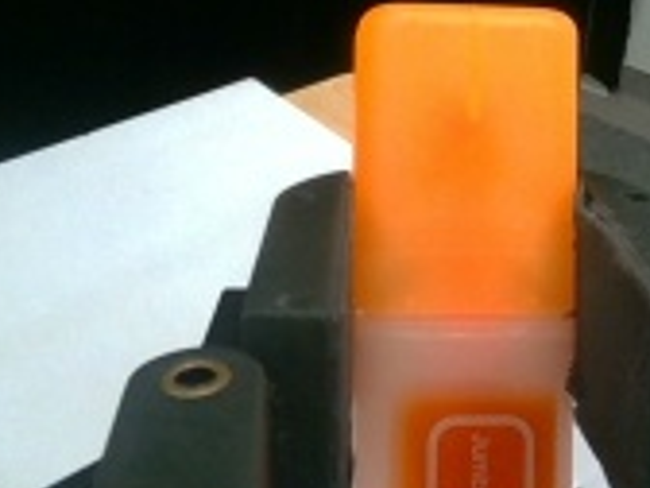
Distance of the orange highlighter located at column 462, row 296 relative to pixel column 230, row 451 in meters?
It's about 0.039 metres.

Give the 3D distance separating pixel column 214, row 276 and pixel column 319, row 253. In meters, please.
Somewhere around 0.344 metres.

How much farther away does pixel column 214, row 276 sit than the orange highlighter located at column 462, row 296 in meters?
Around 0.330 metres, I think.

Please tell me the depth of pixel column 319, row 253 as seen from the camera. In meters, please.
About 0.084 metres.

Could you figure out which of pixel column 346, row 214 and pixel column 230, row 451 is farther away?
It would be pixel column 346, row 214.

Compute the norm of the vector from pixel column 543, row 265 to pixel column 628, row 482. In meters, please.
0.025 metres or so.

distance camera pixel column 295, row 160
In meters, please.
Roughly 0.506 metres from the viewpoint.

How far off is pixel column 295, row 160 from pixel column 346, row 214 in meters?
It's about 0.415 metres.

